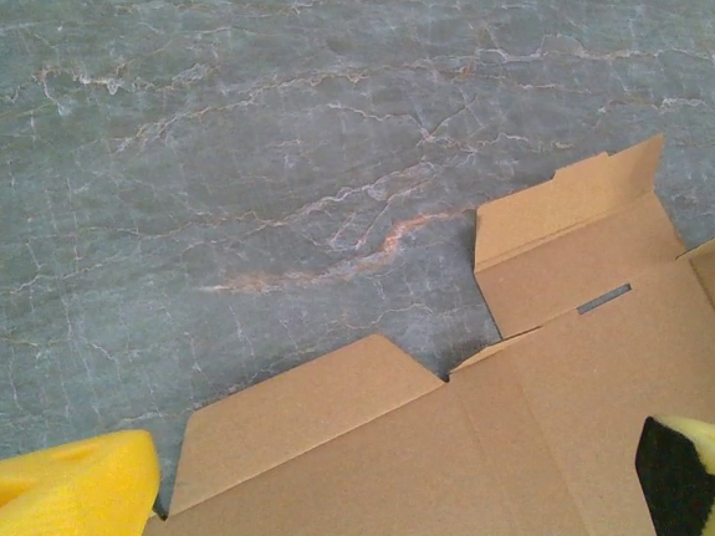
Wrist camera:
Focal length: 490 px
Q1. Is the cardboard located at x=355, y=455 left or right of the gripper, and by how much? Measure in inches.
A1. Roughly 0.7 in to the left for the cardboard located at x=355, y=455.

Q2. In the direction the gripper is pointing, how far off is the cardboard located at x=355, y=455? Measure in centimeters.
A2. The cardboard located at x=355, y=455 is 9.9 cm ahead.

